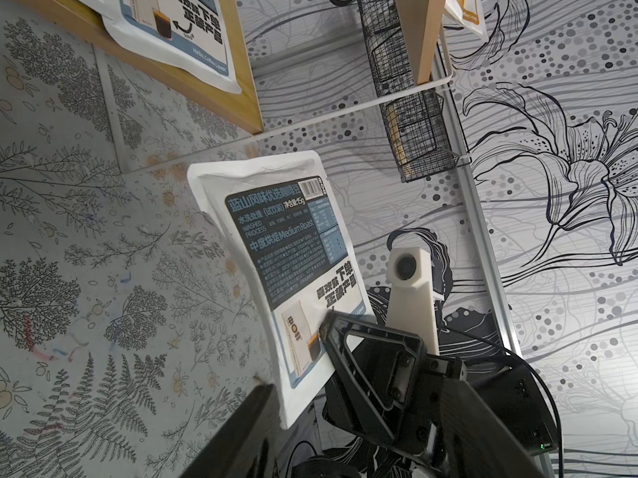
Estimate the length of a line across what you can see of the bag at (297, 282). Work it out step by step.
Actual span ≈ 13.1 cm
Opposite edges: (250, 159), (332, 373)
Span in the image = √((332 - 250)² + (373 - 159)²) = 229 px
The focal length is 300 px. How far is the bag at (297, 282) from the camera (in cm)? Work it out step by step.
Distance from the camera = focal length × actual span / span in the image = 300 × 13.1 / 229 = 17.2 cm
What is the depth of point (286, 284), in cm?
16.2
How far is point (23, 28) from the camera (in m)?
0.265
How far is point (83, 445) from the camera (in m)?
0.243
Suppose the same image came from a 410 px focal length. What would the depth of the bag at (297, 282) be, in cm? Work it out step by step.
Distance from the camera = focal length × actual span / span in the image = 410 × 13.1 / 229 = 23.5 cm
